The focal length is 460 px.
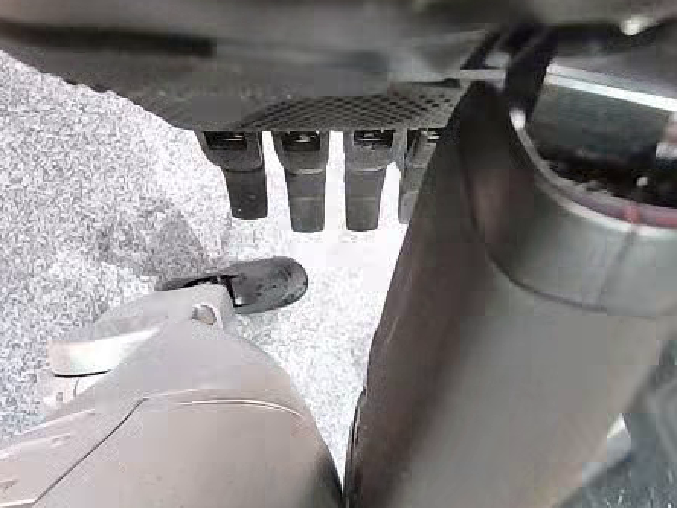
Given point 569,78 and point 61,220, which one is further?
point 61,220

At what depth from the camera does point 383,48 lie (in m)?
0.053

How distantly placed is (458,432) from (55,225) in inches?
23.43

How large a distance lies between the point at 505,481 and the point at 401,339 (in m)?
0.029

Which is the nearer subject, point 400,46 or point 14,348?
point 400,46

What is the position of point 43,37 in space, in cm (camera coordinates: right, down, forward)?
(-3.2, -2.4, 5.1)

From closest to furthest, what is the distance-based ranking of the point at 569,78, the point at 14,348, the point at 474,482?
the point at 569,78, the point at 474,482, the point at 14,348

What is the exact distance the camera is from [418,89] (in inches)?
3.07

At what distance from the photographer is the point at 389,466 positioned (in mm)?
76

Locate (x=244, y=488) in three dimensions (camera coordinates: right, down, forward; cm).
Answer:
(-2.0, 4.9, 9.6)

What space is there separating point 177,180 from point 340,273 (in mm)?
240

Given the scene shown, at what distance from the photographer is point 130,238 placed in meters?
0.563

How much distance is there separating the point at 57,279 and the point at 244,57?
0.586 meters

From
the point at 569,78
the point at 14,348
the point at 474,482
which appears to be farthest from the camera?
the point at 14,348

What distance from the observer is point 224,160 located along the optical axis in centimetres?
14.2

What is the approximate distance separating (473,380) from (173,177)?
57.5 centimetres

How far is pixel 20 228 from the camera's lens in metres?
0.535

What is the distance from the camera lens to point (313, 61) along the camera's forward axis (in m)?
0.055

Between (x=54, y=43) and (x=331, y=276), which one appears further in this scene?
(x=331, y=276)

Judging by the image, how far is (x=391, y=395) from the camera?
0.234ft

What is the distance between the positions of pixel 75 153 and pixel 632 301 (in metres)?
0.622

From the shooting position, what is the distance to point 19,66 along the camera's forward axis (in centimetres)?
54.0

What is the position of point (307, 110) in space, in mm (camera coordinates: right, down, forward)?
(-6, -27, 88)
